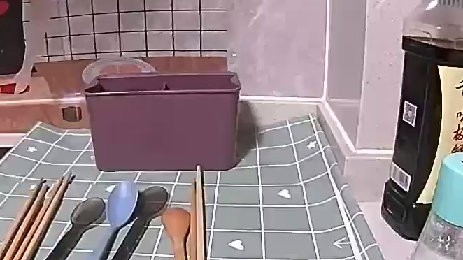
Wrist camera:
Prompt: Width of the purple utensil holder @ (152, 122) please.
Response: 18.0 cm.

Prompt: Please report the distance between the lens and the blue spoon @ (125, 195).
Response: 45.5 cm.

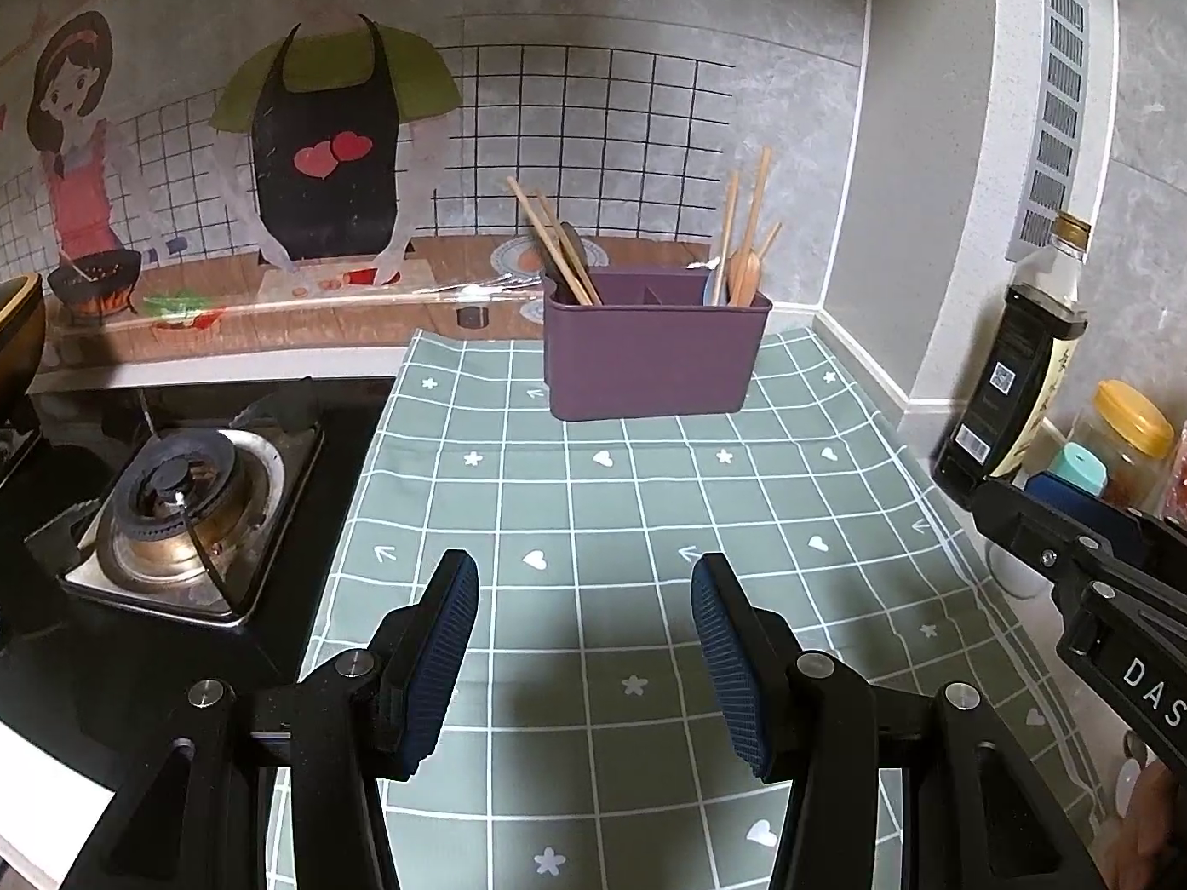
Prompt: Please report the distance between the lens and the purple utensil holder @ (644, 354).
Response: 41.8 cm.

